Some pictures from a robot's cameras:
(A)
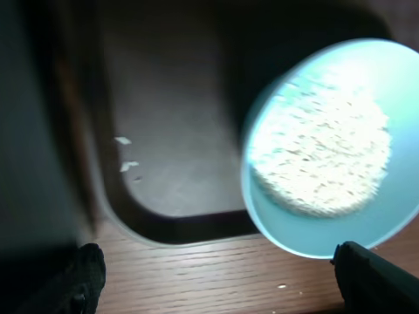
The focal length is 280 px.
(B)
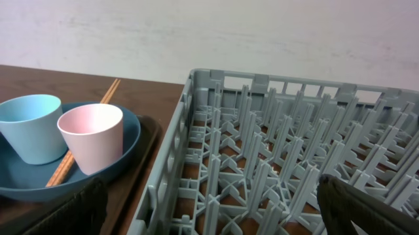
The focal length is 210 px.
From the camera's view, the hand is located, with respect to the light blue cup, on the right.
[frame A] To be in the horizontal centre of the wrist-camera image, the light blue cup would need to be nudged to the left.
